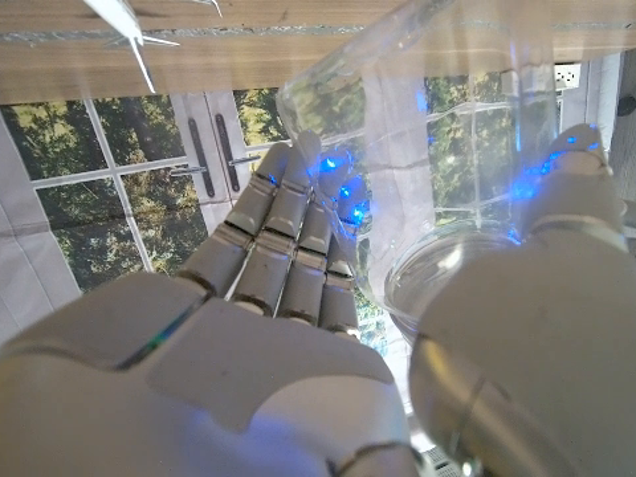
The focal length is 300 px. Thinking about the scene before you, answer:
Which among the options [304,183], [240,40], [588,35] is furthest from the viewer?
[588,35]

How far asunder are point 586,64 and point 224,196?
820 millimetres

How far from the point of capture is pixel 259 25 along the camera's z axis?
0.28 metres

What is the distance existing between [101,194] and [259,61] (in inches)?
13.68

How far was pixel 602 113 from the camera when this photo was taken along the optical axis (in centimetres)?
65.8

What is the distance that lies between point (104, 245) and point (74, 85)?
24.1cm

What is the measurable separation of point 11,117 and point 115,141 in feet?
0.42

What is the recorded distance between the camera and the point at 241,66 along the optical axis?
403 millimetres

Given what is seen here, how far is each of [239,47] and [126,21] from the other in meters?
0.15

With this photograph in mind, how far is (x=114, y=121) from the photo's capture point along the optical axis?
512mm

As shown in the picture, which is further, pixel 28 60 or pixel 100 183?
pixel 100 183

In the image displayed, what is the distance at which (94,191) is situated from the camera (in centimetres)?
52.8

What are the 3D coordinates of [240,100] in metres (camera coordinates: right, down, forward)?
(-0.133, -0.223, 0.542)

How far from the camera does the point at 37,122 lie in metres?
0.49

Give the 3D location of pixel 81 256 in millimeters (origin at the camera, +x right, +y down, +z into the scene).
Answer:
(-401, 30, 544)

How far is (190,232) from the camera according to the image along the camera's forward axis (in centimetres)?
57.0

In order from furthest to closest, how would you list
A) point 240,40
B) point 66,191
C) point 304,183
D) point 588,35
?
point 66,191
point 588,35
point 240,40
point 304,183

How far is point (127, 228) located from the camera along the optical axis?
54.9 centimetres

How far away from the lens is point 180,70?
1.296 feet

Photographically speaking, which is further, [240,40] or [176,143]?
[176,143]

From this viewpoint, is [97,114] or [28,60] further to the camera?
[97,114]

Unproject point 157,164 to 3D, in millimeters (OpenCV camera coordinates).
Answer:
(-271, -115, 536)

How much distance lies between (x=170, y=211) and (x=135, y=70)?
23.2 cm
